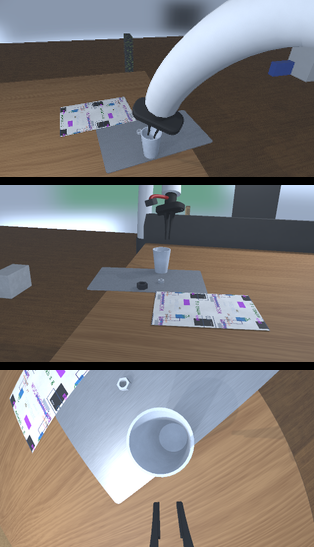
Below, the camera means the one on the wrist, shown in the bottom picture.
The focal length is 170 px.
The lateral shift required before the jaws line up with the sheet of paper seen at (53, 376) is 23 cm left.
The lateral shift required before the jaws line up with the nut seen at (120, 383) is 6 cm left.
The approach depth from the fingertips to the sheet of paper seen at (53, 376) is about 24 cm.
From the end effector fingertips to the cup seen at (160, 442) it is 13 cm.
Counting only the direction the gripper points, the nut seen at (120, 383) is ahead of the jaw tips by 18 cm.
